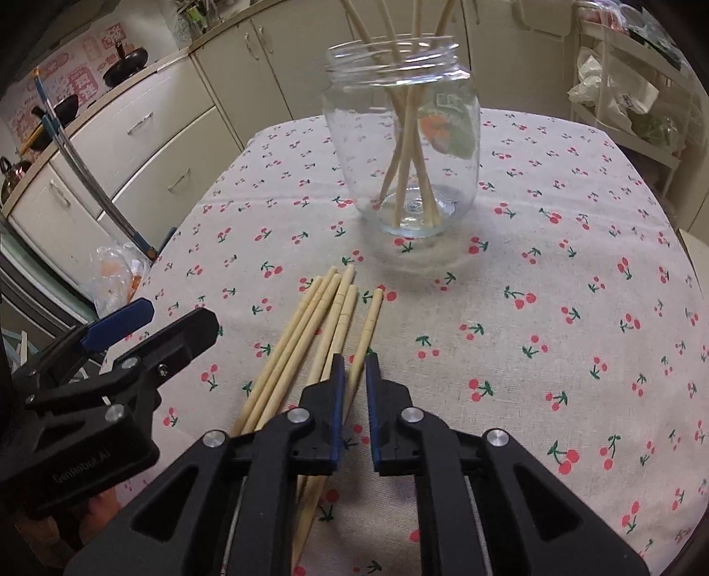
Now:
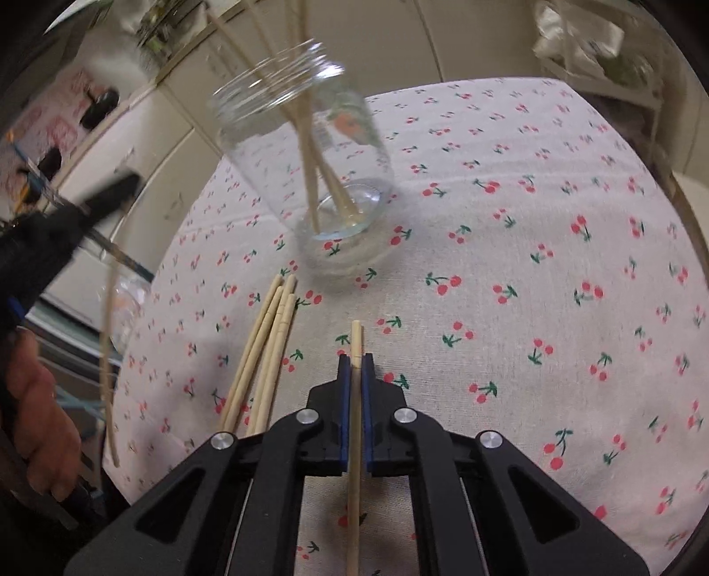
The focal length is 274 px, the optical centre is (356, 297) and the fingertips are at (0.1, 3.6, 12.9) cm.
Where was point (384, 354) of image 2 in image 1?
[469, 360]
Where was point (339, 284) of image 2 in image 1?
[415, 282]
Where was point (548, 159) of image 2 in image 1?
[597, 202]
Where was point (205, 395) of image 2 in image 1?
[233, 387]
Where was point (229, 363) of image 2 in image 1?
[272, 353]
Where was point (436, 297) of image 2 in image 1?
[514, 309]
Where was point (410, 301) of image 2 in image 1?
[491, 310]
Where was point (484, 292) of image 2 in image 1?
[555, 311]
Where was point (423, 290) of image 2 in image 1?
[503, 302]
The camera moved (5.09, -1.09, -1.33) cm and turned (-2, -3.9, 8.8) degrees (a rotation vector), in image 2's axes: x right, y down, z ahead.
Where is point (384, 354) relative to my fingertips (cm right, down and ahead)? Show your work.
Match in image 1: (469, 360)
Lens distortion: small
Without the rotation = (469, 360) rotated by (2, 3.9, -8.8) degrees = (499, 332)
Parallax in x = 499 − 384 = 115 px
Pixels from centre = 499 − 356 = 143 px
Depth = (focal length × move right − pixels from centre × move ahead) / parallax = (274 × 5.09 − 143 × (-1.33)) / 115 = (1394.66 − (-190.19)) / 115 = 1584.85 / 115 = 13.8 cm
Right of the camera = (x − centre x) × depth / focal length = (384 − 356) × 13.8 / 274 = 1.4 cm
Down from the camera = (y − centre y) × depth / focal length = (354 − 297) × 13.8 / 274 = 2.9 cm
Offset = (right, down, depth) − fingertips = (1.4, 2.9, 13.8) − (0.1, 3.6, 12.9) = (1.3, -0.7, 0.9) cm
Between the fingers? maybe
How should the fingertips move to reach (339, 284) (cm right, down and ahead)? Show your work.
Match in image 1: (415, 282)
Lens distortion: small
Without the rotation = (415, 282) rotated by (2, 3.9, -8.8) degrees = (431, 262)
Parallax in x = 431 − 339 = 92 px
Pixels from centre = 431 − 356 = 75 px
Depth = (focal length × move right − pixels from centre × move ahead) / parallax = (274 × 5.09 − 75 × (-1.33)) / 92 = (1394.66 − (-99.75)) / 92 = 1494.41 / 92 = 16.2 cm
Right of the camera = (x − centre x) × depth / focal length = (339 − 356) × 16.2 / 274 = -1.0 cm
Down from the camera = (y − centre y) × depth / focal length = (284 − 297) × 16.2 / 274 = -0.8 cm
Offset = (right, down, depth) − fingertips = (-1.0, -0.8, 16.2) − (0.1, 3.6, 12.9) = (-1.1, -4.4, 3.3) cm
Between the fingers? no
